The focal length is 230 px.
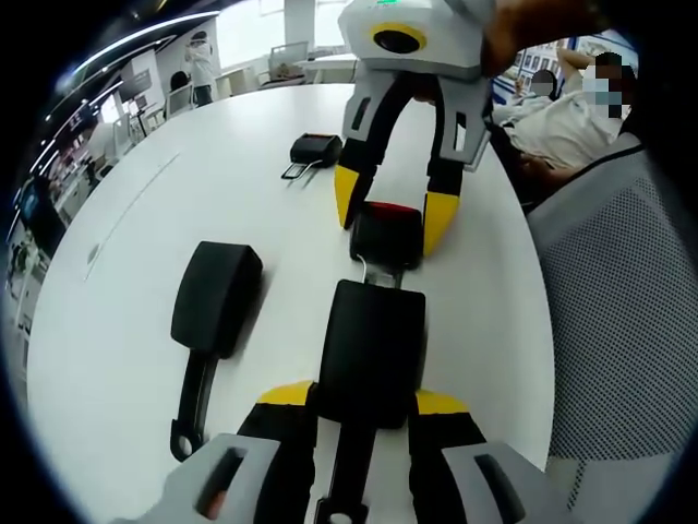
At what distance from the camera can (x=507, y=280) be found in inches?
6.39

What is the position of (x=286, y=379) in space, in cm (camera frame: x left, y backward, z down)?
(4.3, -12.1, 5.7)

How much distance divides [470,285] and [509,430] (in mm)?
110

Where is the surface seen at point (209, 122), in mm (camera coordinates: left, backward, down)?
(358, -366, -377)

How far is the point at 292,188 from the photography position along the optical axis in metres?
0.21

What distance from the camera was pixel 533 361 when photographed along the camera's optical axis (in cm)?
12.7

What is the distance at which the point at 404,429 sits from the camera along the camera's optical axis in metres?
0.11

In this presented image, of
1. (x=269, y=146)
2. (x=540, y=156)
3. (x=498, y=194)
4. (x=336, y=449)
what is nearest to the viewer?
(x=336, y=449)

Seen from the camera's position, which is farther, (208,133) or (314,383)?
(208,133)

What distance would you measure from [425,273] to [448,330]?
44 mm

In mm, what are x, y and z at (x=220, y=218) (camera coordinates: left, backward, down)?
(133, -186, -59)

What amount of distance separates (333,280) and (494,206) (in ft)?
0.62

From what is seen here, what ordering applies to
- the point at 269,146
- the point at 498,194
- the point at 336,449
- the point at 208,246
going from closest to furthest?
the point at 336,449, the point at 208,246, the point at 498,194, the point at 269,146

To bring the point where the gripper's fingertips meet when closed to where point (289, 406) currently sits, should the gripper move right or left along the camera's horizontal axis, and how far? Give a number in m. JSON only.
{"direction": "left", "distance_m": 0.033}

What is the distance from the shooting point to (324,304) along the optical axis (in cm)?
14.7

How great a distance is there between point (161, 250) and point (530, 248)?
1.203ft

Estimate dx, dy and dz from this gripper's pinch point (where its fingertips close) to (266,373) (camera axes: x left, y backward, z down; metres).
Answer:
(0.059, -0.006, -0.003)

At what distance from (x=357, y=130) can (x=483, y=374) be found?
0.624 ft

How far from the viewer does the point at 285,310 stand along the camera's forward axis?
0.14 metres

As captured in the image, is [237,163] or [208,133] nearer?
[237,163]

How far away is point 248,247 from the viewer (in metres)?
0.14

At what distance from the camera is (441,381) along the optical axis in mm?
123

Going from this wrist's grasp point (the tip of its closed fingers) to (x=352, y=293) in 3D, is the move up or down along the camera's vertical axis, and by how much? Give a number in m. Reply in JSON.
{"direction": "up", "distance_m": 0.052}

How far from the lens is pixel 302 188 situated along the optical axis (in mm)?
207

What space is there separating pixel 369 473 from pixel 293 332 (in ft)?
0.31

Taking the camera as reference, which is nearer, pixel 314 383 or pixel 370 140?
pixel 314 383

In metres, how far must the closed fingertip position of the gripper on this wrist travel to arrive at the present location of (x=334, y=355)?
0.03
